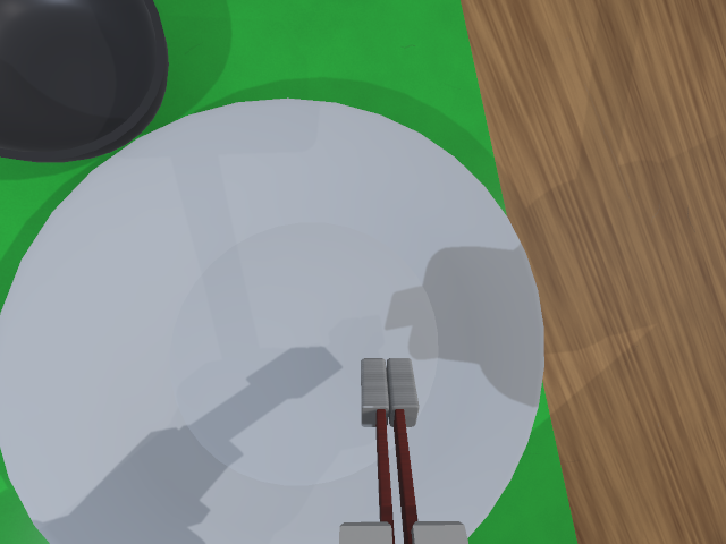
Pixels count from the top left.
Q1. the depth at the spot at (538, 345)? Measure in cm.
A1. 15.0

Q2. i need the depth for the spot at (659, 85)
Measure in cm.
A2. 19.3

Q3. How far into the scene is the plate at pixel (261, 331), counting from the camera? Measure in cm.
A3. 14.1

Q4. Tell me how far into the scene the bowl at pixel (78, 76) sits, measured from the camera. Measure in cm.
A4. 12.4

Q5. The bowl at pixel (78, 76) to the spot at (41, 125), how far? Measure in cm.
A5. 2.5

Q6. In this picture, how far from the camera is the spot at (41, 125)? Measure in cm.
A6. 12.1

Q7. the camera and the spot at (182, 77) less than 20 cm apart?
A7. yes

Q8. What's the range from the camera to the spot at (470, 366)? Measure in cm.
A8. 15.8

